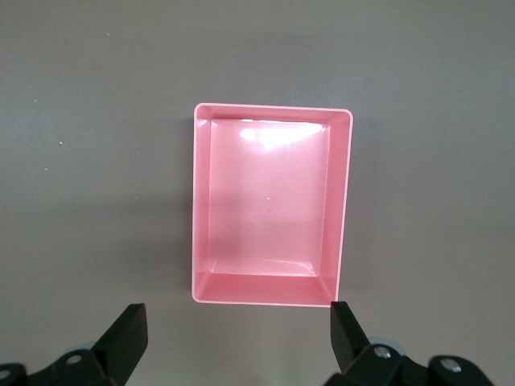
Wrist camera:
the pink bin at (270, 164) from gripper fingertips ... 432 millimetres
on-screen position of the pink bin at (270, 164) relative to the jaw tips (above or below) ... above
